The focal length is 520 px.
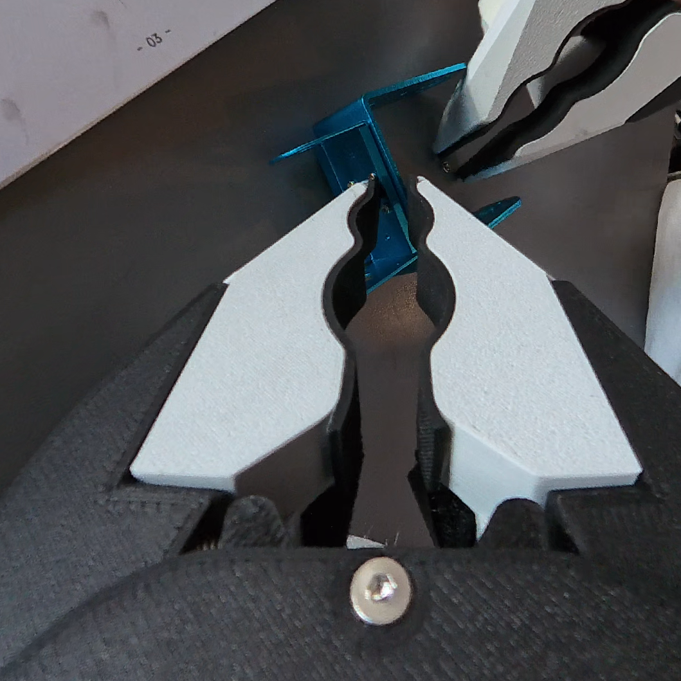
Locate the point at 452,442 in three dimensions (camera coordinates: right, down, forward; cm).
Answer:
(1.6, 1.3, 7.3)

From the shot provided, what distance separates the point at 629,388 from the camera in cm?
7.4

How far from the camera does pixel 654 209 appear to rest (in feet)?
1.01

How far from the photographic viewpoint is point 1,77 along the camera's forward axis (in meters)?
0.11

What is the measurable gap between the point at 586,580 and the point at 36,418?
4.13 inches

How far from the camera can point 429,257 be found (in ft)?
0.33

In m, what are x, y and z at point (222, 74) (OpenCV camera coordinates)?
(-0.033, -0.076, 0.138)

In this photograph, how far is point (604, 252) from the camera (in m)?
0.26

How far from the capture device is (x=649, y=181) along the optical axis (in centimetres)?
30.8

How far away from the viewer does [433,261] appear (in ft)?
0.32

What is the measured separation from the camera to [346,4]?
164mm

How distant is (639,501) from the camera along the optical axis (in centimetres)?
6.3

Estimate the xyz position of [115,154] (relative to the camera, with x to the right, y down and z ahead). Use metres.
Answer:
(-0.053, -0.046, 0.123)
